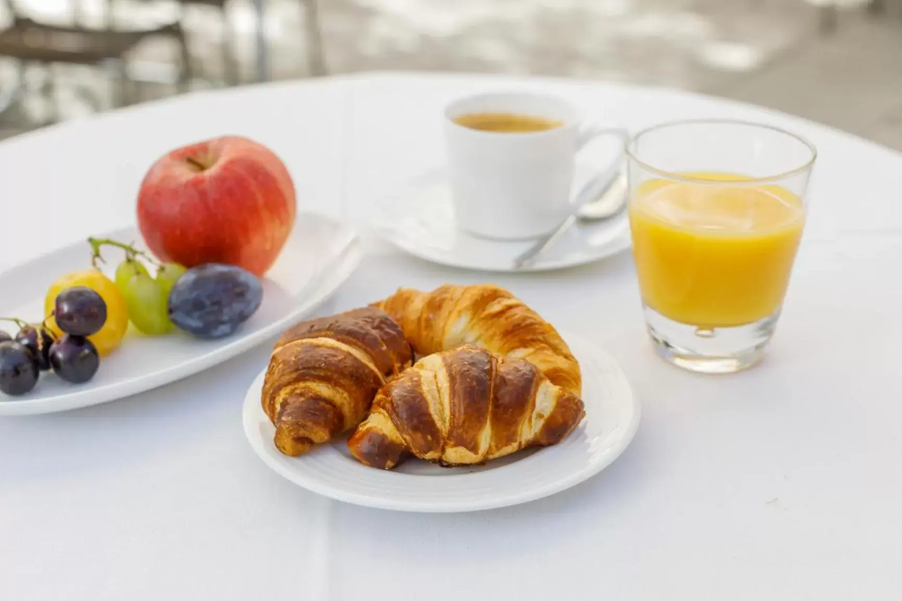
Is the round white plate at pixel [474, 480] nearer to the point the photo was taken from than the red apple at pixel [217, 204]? yep
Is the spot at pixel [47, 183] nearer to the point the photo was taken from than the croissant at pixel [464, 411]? nope
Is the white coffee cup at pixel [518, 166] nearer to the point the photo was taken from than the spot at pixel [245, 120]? yep
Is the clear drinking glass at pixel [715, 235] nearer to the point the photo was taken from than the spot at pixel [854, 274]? yep
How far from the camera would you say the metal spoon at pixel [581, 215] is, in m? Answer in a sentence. From where the picture was taken, the metal spoon at pixel [581, 215] is about 0.831 meters away.
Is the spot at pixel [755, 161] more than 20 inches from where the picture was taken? yep
